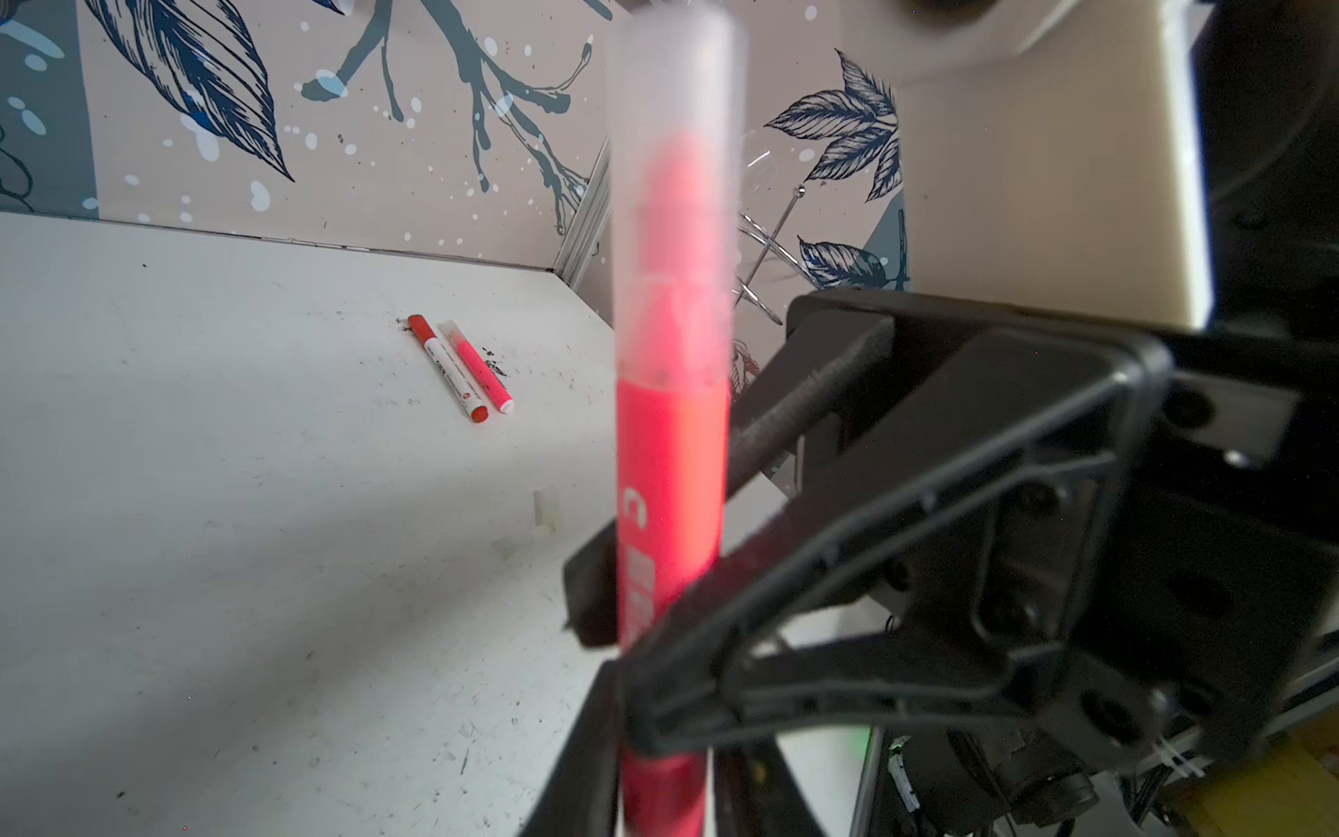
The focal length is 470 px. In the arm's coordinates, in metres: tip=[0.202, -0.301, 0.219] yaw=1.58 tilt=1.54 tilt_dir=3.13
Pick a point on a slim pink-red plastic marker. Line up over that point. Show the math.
Slim pink-red plastic marker: at (676, 77)
Where the gripper would land: (662, 680)
Gap right in the image ≈ -0.045 m (measured parallel to the ground, though from here the point appears right of the landing spot)
Gap up in the image ≈ 0.000 m
Image right, in the arm's axes = (cos(yaw), sin(yaw)) = (cos(1.58), sin(1.58)) = (-0.009, 1.000)
Image up, in the arm's axes = (-sin(yaw), cos(yaw)) = (-1.000, -0.009)
Move = gap right × image right + gap up × image up = -0.045 × (-0.009, 1.000) + 0.000 × (-1.000, -0.009) = (0.000, -0.045) m
Target = tip + move = (0.202, -0.301) + (0.000, -0.045) = (0.202, -0.346) m
Length of the move = √(0.000² + (-0.045)²) = 0.045 m
Lined up before moving (within 0.02 m)? 0.045 ≥ 0.02, so no
